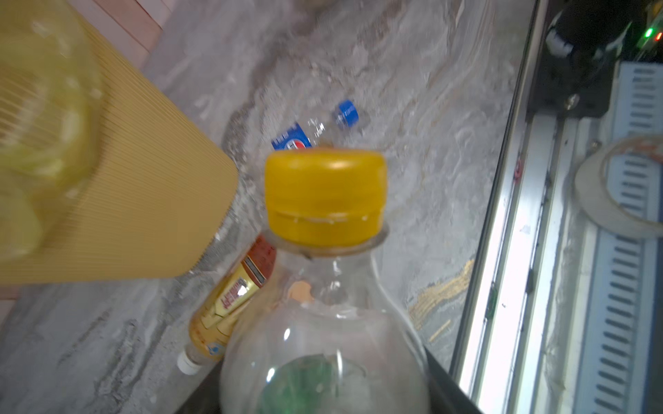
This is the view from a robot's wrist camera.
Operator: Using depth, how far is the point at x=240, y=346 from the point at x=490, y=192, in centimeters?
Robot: 30 cm
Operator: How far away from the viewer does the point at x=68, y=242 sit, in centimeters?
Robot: 19 cm
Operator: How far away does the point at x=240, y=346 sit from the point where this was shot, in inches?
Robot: 3 in
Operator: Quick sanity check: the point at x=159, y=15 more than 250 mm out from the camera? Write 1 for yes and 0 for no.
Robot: 1
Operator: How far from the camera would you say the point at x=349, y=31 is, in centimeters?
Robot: 38 cm
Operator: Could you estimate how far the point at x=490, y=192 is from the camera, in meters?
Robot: 0.27 m
